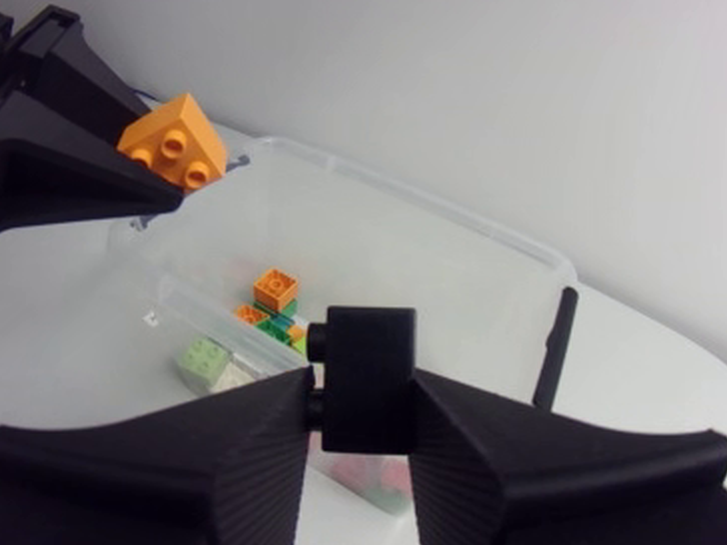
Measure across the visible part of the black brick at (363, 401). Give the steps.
Physical span ≈ 3.3 cm
Edges: (363, 308), (363, 452)
Span in the image = 452 - 308 = 144 px
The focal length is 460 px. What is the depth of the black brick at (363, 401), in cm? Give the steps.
Depth = focal length · physical span / span in the image = 460 · 3.3 / 144 = 10.5 cm
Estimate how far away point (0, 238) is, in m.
0.476
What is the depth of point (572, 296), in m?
0.272
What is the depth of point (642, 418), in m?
0.416
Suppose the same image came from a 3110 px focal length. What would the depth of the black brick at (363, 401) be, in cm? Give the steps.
Depth = focal length · physical span / span in the image = 3110 · 3.3 / 144 = 71.3 cm
